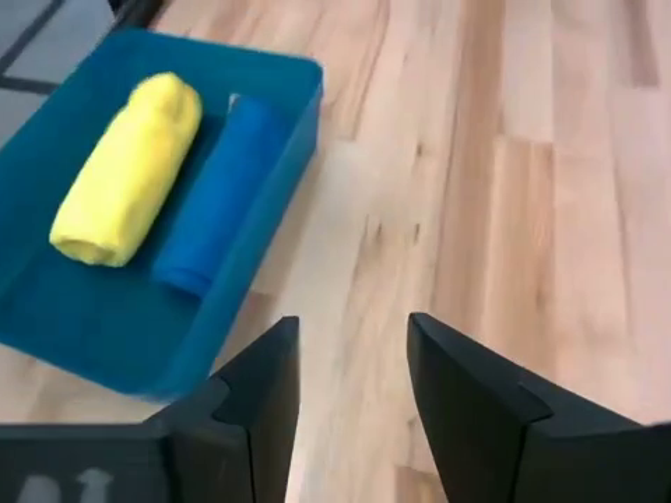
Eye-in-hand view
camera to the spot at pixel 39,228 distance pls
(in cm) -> 31.9
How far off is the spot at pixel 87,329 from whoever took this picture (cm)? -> 29.7
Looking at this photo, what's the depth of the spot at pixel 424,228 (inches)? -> 13.1
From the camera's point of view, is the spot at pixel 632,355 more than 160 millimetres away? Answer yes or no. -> Yes
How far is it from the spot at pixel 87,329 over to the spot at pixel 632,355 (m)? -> 0.351
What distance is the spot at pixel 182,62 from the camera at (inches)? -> 14.1
